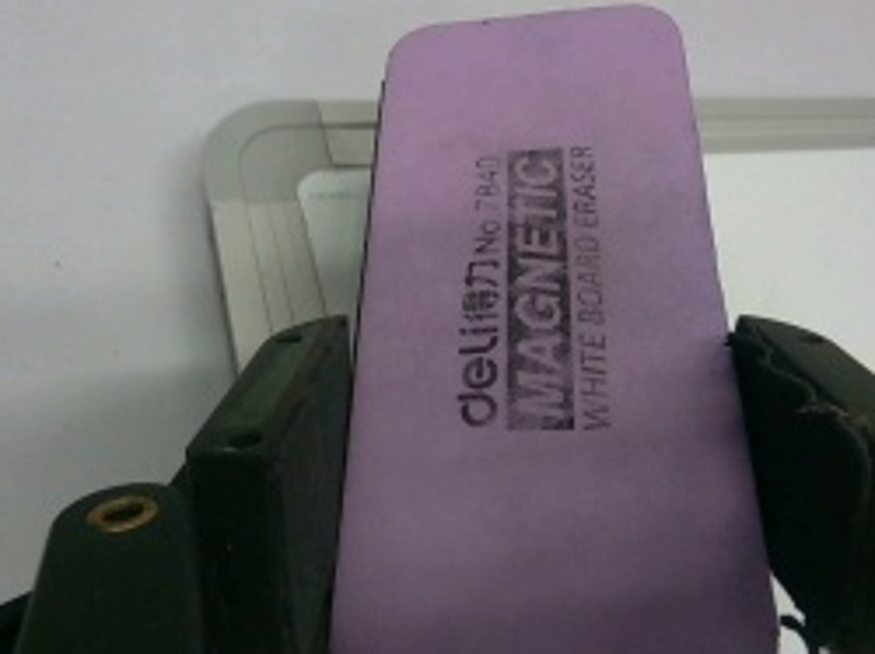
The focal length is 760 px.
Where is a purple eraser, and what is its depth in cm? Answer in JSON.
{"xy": [554, 592], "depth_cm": 8.4}
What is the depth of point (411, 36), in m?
0.136
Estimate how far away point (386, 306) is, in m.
0.102
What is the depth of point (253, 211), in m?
0.143
